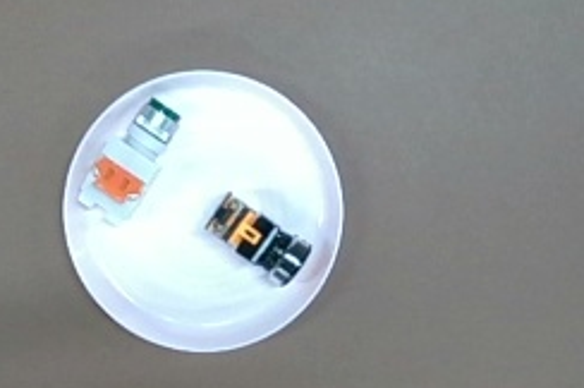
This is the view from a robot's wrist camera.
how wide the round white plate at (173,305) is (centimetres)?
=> 18.7
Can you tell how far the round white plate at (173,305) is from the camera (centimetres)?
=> 63.8
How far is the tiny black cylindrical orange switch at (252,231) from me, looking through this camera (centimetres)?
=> 60.1
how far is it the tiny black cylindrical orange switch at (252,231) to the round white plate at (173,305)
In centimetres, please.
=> 8.0
